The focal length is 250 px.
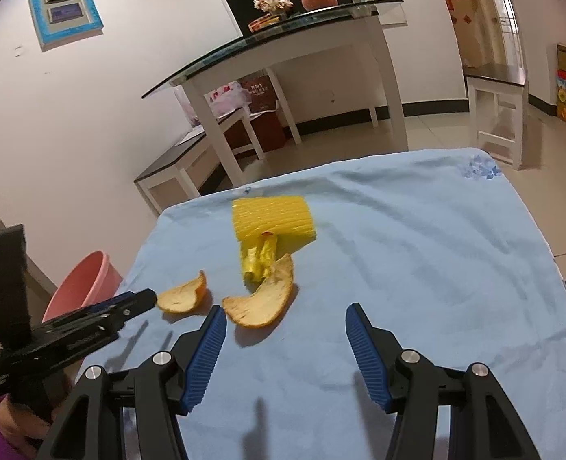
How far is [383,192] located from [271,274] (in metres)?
0.14

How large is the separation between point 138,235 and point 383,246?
1.18 meters

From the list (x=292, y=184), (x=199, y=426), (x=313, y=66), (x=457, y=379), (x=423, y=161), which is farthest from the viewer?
(x=313, y=66)

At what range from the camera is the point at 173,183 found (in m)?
1.33

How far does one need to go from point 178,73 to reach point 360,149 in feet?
3.80

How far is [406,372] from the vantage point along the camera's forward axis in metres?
0.06

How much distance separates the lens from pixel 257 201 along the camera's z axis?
0.26 m

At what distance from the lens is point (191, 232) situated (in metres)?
0.34

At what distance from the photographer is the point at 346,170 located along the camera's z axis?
0.28 meters

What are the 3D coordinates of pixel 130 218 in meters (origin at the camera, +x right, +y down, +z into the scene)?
(-0.728, -0.067, 1.039)

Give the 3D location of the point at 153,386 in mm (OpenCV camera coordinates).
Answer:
(-40, 46, 57)

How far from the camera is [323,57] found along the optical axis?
57.08 inches

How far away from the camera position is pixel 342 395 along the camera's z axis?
124mm

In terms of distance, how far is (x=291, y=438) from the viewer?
11.1 centimetres

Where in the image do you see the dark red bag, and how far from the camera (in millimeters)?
[260,91], 1593 millimeters

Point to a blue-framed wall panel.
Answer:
(67, 9)

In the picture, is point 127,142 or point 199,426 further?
point 127,142

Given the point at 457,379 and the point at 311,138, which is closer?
the point at 457,379

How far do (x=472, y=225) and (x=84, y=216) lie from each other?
117.5 centimetres
